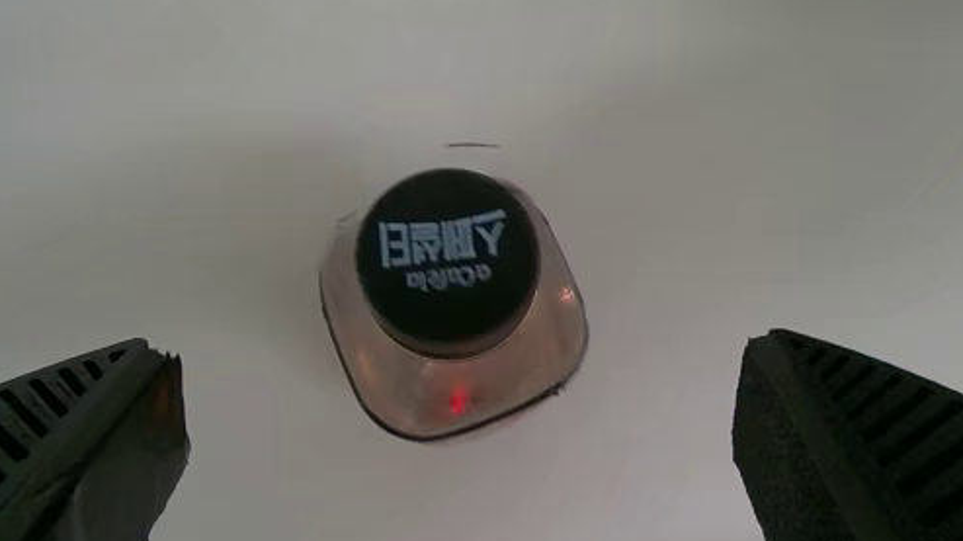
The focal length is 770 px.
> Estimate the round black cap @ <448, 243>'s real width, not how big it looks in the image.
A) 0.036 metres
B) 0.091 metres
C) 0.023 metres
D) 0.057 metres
A
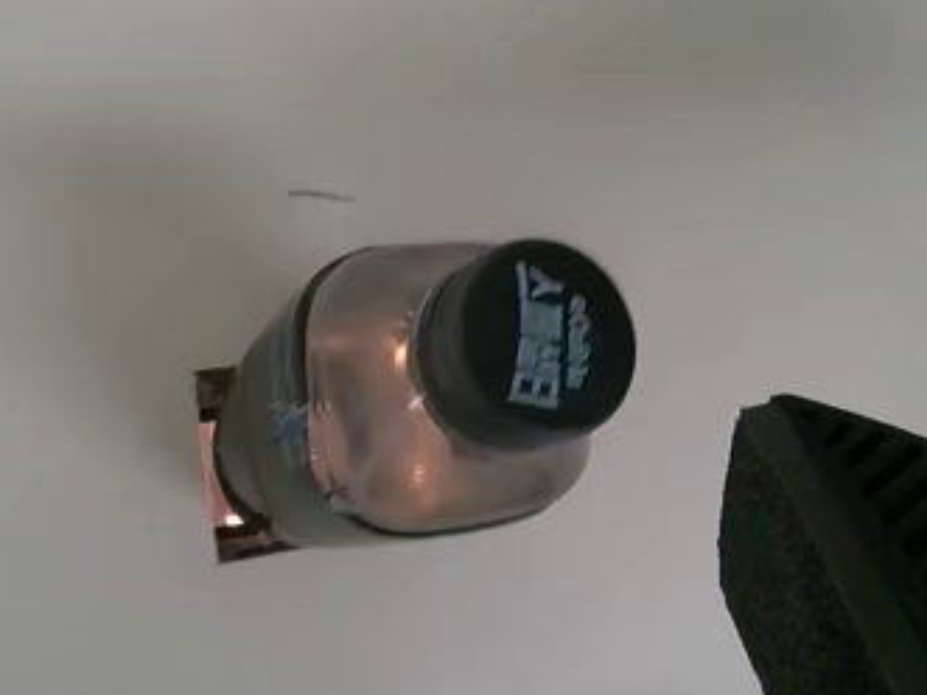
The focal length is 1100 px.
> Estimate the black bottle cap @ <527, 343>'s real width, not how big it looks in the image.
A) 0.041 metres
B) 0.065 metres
A
